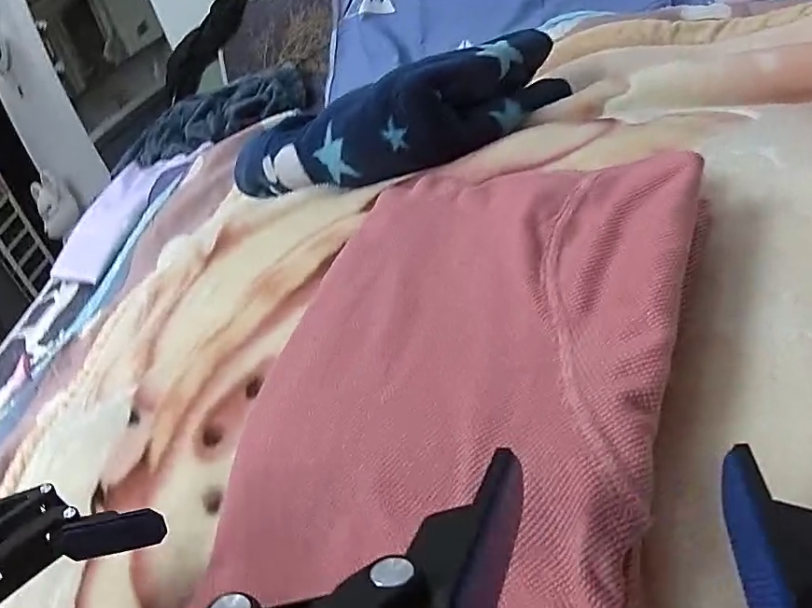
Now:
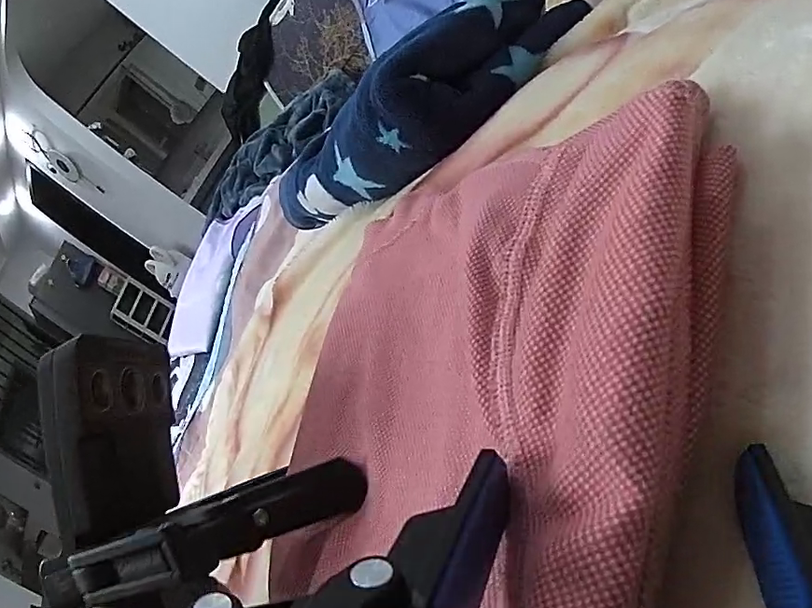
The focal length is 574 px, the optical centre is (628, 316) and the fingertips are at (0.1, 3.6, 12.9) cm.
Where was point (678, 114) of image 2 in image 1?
[688, 170]
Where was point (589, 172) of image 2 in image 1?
[625, 192]
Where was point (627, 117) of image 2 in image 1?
[659, 162]
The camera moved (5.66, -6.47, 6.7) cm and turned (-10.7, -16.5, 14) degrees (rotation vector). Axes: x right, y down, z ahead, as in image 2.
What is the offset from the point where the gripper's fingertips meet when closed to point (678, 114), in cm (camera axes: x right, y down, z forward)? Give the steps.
In image 1: (688, 170)
Lens distortion: small
Without the rotation = (688, 170) rotated by (10.7, 16.5, -14) degrees = (817, 0)
Disparity in x = 817 - 678 = 139 px
Pixels from centre = 817 - 628 = 189 px
Depth = (focal length * move right - pixels from centre * move ahead) / disparity = (574 * 5.66 - 189 * 6.7) / 139 = (3248.84 - 1266.3) / 139 = 1982.54 / 139 = 14.3 cm
Right of the camera: about 1.3 cm
Down from the camera: about -5.3 cm
Offset = (right, down, depth) - fingertips = (1.3, -5.3, 14.3) - (0.1, 3.6, 12.9) = (1.2, -8.9, 1.4) cm
Between the fingers? no
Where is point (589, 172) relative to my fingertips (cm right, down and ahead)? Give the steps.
In image 1: (625, 192)
Lens distortion: small
Without the rotation = (625, 192) rotated by (10.7, 16.5, -14) degrees = (751, 51)
Disparity in x = 751 - 589 = 162 px
Pixels from centre = 751 - 628 = 123 px
Depth = (focal length * move right - pixels from centre * move ahead) / disparity = (574 * 5.66 - 123 * 6.7) / 162 = (3248.84 - 824.1) / 162 = 2424.74 / 162 = 15.0 cm
Right of the camera = (x - centre x) * depth / focal length = (589 - 628) * 15.0 / 574 = -1.0 cm
Down from the camera = (y - centre y) * depth / focal length = (172 - 316) * 15.0 / 574 = -3.8 cm
Offset = (right, down, depth) - fingertips = (-1.0, -3.8, 15.0) - (0.1, 3.6, 12.9) = (-1.1, -7.4, 2.1) cm
Between the fingers? no
